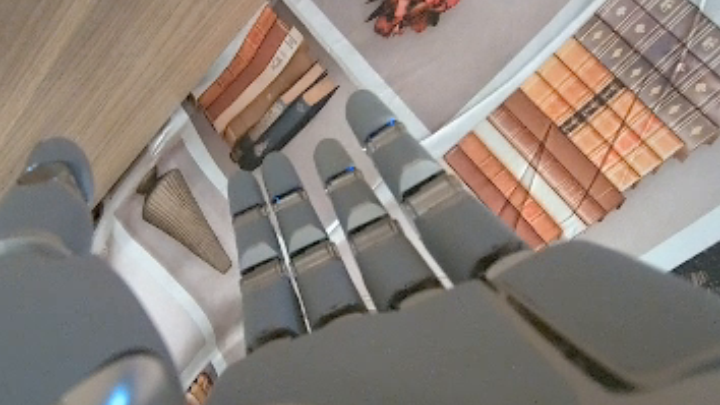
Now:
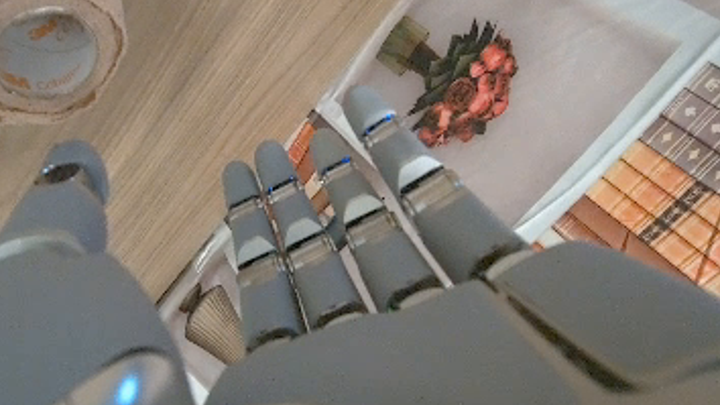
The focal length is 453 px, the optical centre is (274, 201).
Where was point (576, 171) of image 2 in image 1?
[515, 65]
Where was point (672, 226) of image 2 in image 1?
[588, 119]
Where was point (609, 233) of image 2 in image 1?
[535, 124]
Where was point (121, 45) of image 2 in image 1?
out of view
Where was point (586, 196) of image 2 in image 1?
[520, 89]
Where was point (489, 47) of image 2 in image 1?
out of view
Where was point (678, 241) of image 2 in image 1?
[591, 132]
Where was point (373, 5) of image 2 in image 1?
out of view
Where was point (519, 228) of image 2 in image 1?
[458, 118]
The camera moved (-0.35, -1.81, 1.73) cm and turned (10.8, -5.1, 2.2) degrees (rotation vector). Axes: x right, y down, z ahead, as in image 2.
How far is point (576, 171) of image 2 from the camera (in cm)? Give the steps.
In image 1: (515, 65)
Lens distortion: small, but non-square pixels can throw off triangulation
Depth ≈ 32.3 cm
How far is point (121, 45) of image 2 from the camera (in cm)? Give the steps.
In image 1: out of view, so can't triangulate
Depth ≈ 15.9 cm
